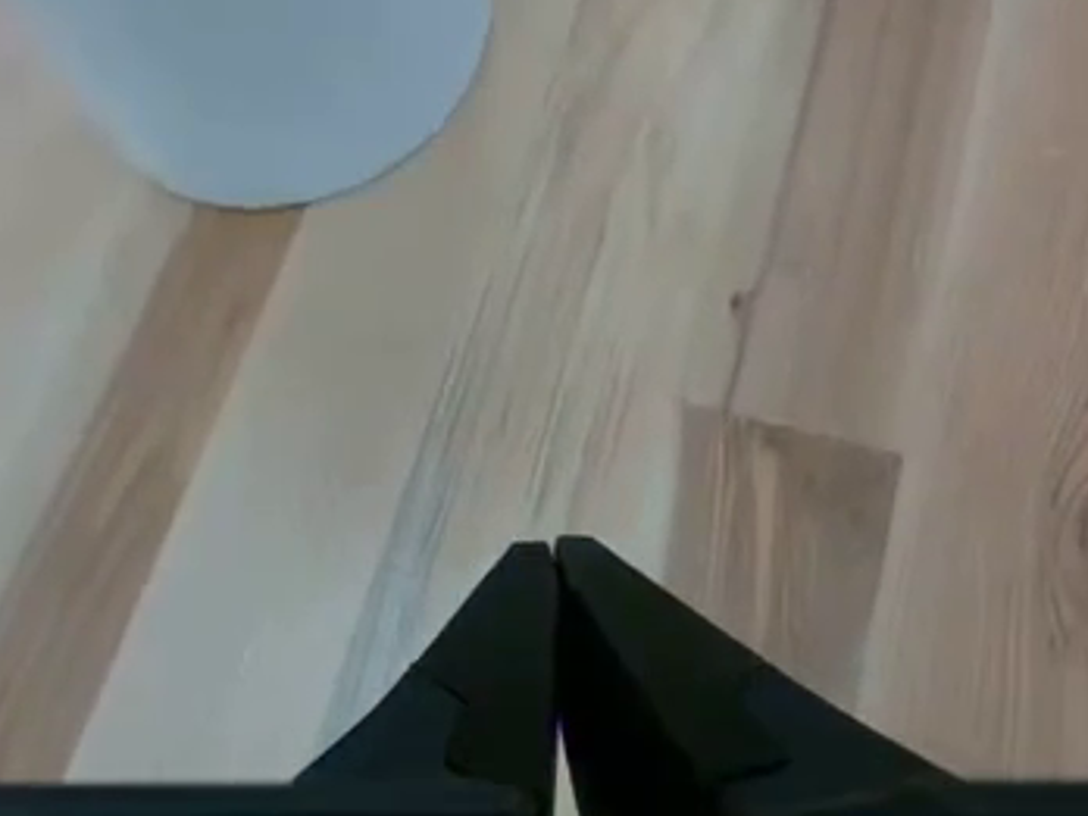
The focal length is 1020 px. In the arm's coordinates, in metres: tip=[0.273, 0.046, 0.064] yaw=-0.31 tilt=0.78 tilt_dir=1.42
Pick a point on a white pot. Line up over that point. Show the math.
White pot: pixel (267, 32)
Where the gripper would land: (580, 691)
Error right in the image ≈ -0.048 m
Error up in the image ≈ 0.107 m
Image right, in the arm's axes = (cos(yaw), sin(yaw)) = (cos(-0.31), sin(-0.31)) = (0.952, -0.305)
Image up, in the arm's axes = (-sin(yaw), cos(yaw)) = (0.305, 0.952)
Move = error right · image right + error up · image up = -0.048 · (0.952, -0.305) + 0.107 · (0.305, 0.952) = (-0.013, 0.117) m
New position = tip + move = (0.273, 0.046) + (-0.013, 0.117) = (0.260, 0.163) m
Distance to move = √((-0.013)² + 0.117²) = 0.118 m
Lined up to begin with (within 0.02 m)? 0.118 ≥ 0.02, so no
